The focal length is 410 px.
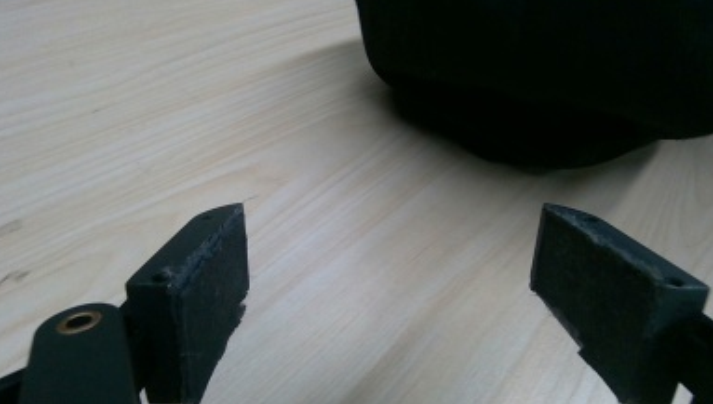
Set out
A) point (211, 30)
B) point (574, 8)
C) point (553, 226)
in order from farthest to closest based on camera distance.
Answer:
point (211, 30), point (574, 8), point (553, 226)

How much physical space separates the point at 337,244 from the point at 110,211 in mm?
105

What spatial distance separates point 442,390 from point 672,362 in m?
0.099

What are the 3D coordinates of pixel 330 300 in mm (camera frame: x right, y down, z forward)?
(-11, 42, 170)

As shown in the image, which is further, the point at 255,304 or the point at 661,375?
the point at 255,304

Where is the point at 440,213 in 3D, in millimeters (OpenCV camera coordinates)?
(44, 6, 211)

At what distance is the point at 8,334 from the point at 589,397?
219mm

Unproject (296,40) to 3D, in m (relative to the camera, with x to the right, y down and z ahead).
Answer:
(-0.045, -0.123, 0.306)

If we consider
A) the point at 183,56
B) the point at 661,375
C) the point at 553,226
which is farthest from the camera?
the point at 183,56

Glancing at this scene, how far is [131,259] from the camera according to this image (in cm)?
17.0

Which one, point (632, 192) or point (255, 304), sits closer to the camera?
point (255, 304)

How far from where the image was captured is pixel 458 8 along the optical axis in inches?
7.18

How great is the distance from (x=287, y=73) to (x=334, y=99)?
40mm

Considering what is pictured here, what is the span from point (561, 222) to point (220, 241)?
0.237 ft

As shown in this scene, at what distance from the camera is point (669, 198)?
243 mm

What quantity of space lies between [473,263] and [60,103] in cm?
24.1

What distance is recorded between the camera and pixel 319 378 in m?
0.149

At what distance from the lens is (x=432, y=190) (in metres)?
0.221

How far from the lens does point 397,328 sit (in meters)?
0.166

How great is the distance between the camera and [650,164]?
0.262m

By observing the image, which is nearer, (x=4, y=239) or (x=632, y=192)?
(x=4, y=239)

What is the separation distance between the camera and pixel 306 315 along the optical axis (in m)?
0.164

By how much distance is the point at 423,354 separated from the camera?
0.160 meters
